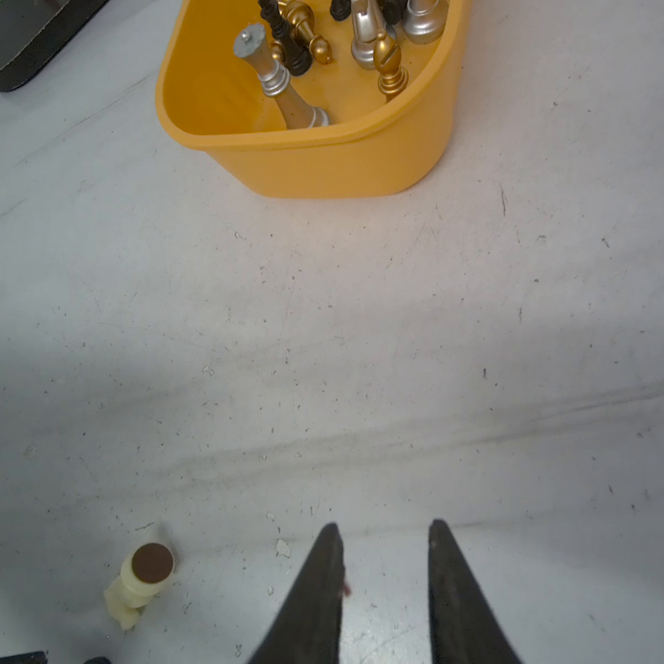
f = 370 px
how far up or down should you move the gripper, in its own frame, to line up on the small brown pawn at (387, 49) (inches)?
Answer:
Up by 4.8 inches.
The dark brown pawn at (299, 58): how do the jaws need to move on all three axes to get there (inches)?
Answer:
Left by 2.3 inches; up by 5.1 inches; forward by 9.6 inches.
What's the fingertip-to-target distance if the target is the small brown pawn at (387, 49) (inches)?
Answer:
7.7 inches.
